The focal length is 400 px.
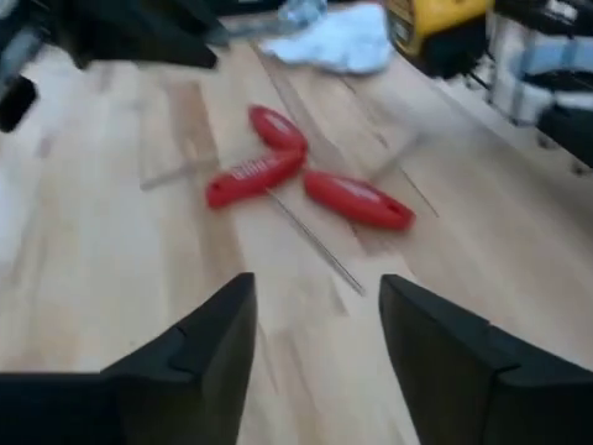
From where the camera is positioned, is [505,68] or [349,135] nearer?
[505,68]

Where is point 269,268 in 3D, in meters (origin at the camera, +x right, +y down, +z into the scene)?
(-0.015, 0.026, 0.226)

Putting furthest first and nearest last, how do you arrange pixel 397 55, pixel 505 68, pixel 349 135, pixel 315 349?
pixel 397 55
pixel 349 135
pixel 505 68
pixel 315 349

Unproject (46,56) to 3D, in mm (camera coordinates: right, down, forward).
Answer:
(-308, -204, 480)

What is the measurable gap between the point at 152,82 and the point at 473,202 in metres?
0.334

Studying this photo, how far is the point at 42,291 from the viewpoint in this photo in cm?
21.6

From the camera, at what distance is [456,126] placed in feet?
1.103

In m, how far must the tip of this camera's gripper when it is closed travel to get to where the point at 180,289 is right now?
0.128

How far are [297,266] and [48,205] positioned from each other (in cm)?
18.1

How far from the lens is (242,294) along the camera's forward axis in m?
0.088

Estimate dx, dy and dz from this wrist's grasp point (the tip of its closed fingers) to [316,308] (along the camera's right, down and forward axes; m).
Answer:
(0.003, 0.025, 0.096)

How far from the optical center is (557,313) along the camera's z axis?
0.660 feet

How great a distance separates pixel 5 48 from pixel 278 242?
16.6cm

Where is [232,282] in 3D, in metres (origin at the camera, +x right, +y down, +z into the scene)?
(-0.015, 0.014, 0.096)

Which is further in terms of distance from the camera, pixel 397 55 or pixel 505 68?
pixel 397 55

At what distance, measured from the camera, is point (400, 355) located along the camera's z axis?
0.301 ft

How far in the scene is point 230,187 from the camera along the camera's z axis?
26.2cm

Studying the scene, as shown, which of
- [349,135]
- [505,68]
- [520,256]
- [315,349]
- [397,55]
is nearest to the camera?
[315,349]

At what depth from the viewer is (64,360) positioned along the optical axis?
0.185 meters

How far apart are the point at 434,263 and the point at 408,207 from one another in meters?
0.049

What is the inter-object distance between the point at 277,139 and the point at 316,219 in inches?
3.34

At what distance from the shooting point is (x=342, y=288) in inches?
8.45

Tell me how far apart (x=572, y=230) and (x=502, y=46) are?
0.438 ft

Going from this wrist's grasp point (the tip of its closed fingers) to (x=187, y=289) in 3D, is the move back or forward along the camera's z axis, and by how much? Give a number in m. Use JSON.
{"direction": "forward", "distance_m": 0.106}

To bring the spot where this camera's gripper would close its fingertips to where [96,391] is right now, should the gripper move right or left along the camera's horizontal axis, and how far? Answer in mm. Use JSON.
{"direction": "left", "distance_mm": 24}

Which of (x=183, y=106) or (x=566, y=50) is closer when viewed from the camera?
(x=566, y=50)

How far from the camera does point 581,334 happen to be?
192 millimetres
